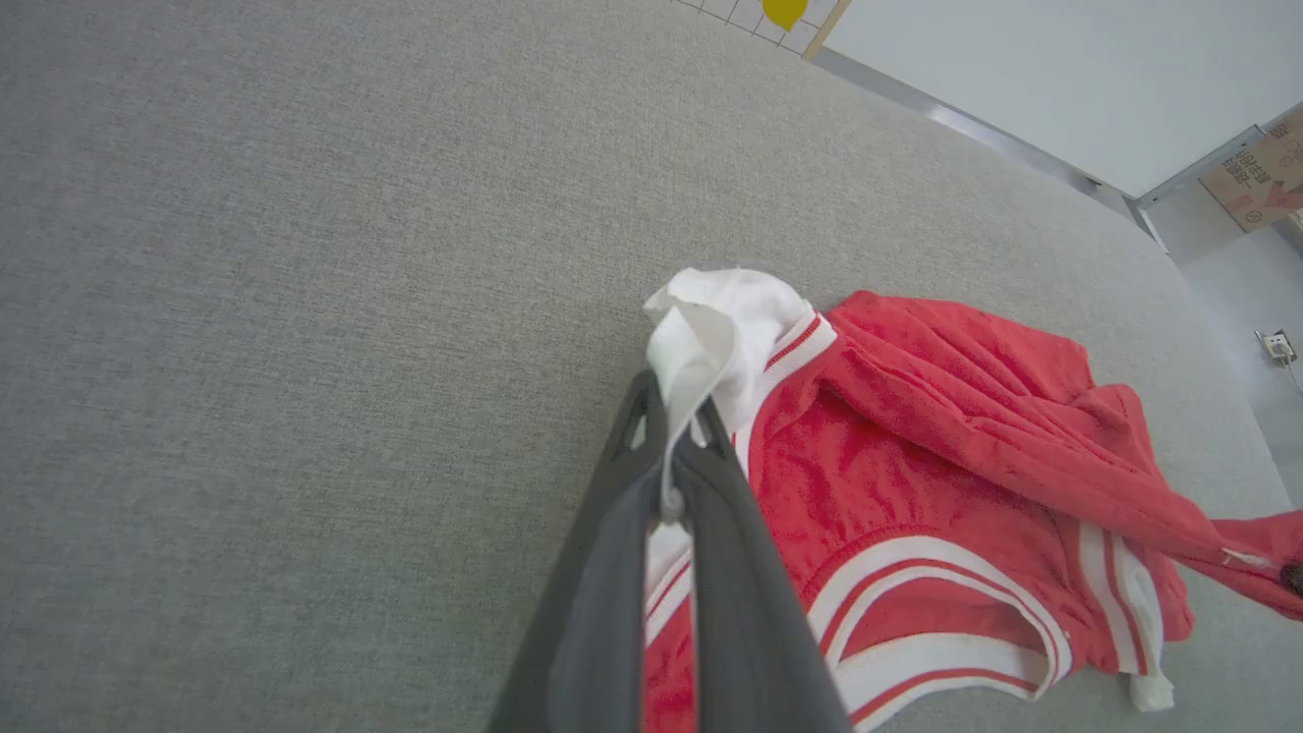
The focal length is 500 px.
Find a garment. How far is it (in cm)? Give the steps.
Pixel: (983, 527)
Endpoints: (975, 311), (975, 684)
Span in pixels = 684 - 311 = 373 px
Physical span ≈ 18.6 cm
Distance = focal length · physical span / span in pixels = 500 · 18.6 / 373 = 24.9 cm
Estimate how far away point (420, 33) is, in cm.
23.9
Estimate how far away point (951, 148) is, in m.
0.415
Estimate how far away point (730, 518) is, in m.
0.069
